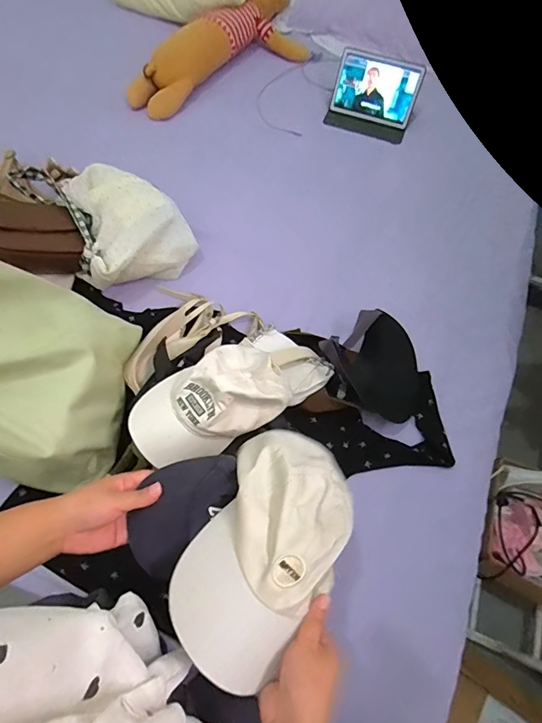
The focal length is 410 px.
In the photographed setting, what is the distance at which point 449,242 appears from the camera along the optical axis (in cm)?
107.8

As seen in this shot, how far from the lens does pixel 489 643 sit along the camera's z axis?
0.968 meters

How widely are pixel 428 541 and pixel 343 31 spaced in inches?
61.77

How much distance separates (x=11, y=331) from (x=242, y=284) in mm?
515

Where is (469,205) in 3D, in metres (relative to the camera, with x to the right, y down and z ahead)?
(0.535, -0.421, 1.115)

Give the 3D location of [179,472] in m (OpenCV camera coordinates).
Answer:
(-0.102, 0.124, 0.463)

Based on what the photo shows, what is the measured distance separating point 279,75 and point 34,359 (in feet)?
3.845

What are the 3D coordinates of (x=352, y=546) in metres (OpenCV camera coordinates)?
(0.149, 0.337, 0.756)

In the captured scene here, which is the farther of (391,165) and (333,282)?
(391,165)

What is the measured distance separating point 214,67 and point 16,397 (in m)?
1.152

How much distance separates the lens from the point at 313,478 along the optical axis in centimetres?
44.0

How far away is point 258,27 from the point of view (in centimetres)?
131.7

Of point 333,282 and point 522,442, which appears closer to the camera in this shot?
point 333,282

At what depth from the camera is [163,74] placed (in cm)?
118.5

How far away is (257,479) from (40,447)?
0.374m

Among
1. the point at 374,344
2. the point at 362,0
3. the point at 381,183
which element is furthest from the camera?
the point at 362,0

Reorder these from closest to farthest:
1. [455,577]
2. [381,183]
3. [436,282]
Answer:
[455,577]
[436,282]
[381,183]

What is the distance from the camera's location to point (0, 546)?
1.249ft

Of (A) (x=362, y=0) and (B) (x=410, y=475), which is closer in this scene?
(B) (x=410, y=475)

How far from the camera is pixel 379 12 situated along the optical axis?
4.444 ft

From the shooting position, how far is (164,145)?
1.243 m

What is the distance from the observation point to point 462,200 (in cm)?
112.7

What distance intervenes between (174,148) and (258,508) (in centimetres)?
115.6
